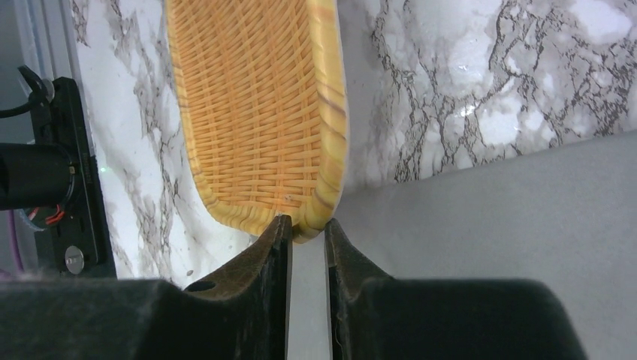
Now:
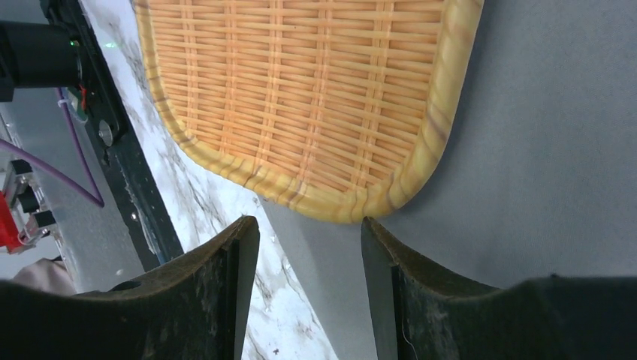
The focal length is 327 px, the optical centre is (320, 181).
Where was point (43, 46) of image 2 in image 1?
[37, 174]
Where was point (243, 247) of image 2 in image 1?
on the gripper
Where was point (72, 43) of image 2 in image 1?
[69, 168]
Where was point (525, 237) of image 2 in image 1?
out of view
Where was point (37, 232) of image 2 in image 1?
out of view
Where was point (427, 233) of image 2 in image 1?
out of view
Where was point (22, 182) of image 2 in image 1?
out of view
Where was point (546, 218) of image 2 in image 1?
out of view
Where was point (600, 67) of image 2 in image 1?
out of view
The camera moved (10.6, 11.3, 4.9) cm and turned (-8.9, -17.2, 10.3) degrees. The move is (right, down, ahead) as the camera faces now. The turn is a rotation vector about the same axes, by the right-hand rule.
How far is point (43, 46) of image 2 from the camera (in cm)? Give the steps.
In image 1: (37, 174)
Lens distortion: small
Without the rotation = (37, 174) rotated by (8.9, 17.2, -10.3) degrees = (174, 163)
Disparity in x = 174 - 43 = 131 px
Pixels from centre = 174 - 320 = -146 px
Depth = (focal length * move right - pixels from centre * move ahead) / disparity = (327 * 10.6 - (-146) * 4.9) / 131 = (3466.2 - (-715.4)) / 131 = 4181.6 / 131 = 31.9 cm
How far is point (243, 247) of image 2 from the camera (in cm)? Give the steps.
In image 1: it moves with the camera, so can't triangulate
Depth by eye ≈ 11.7 cm
